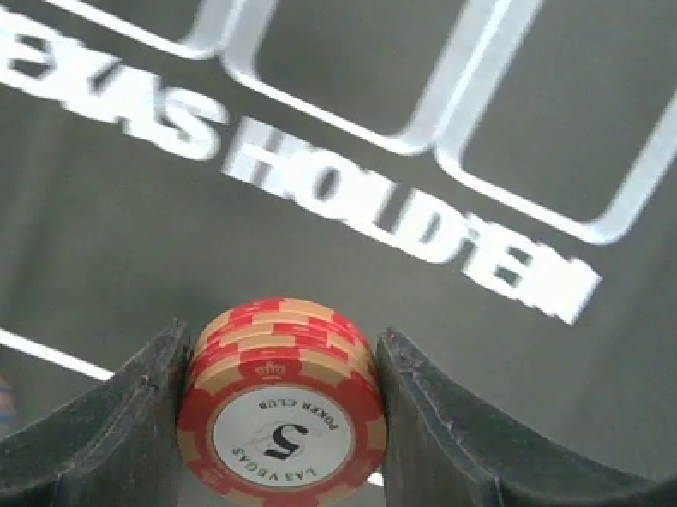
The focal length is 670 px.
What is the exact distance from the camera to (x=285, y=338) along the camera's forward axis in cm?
12.2

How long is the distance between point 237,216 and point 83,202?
56mm

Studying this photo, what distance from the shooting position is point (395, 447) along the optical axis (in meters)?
0.124

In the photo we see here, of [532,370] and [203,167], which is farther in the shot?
[532,370]

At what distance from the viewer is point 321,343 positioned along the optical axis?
0.122m

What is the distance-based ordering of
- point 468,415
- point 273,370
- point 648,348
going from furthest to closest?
point 648,348
point 273,370
point 468,415

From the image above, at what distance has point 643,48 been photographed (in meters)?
0.230

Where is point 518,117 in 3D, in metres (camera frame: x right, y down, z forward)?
(0.061, -0.047, 0.235)

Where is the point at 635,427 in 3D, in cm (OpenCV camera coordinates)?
(11.9, 7.0, 27.8)

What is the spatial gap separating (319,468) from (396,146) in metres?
0.135

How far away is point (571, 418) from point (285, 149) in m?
0.157

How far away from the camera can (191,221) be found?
0.788ft

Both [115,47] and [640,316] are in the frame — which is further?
[640,316]

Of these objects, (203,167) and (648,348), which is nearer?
(203,167)

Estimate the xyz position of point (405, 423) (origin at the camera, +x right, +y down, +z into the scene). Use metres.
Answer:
(0.011, 0.028, 0.113)

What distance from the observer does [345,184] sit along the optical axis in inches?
9.41

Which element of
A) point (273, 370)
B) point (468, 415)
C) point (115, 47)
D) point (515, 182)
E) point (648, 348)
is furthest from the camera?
point (648, 348)

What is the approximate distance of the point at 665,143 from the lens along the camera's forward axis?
0.241 meters

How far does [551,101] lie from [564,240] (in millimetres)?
51

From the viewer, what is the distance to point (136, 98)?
0.225 metres

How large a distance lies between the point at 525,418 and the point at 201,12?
0.644 ft

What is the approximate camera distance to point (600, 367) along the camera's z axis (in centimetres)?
26.8

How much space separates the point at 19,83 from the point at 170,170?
5.8 cm
